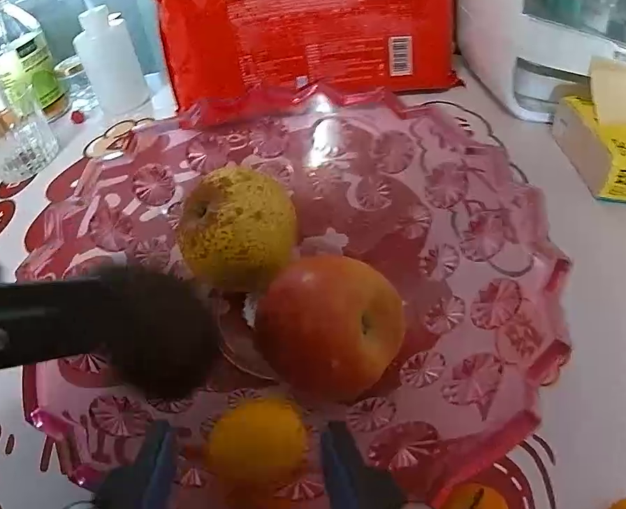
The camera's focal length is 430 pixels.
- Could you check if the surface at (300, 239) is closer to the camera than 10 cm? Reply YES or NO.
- NO
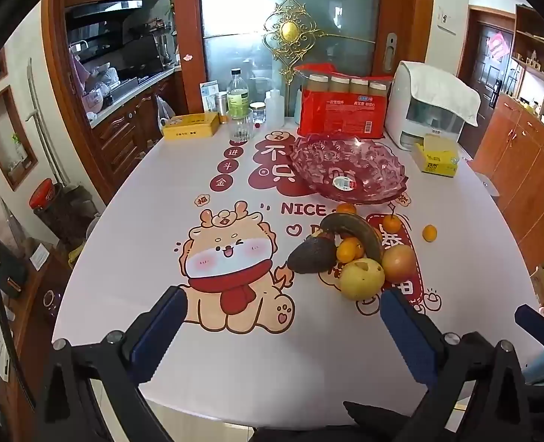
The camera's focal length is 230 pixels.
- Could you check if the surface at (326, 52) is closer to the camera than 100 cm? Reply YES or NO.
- YES
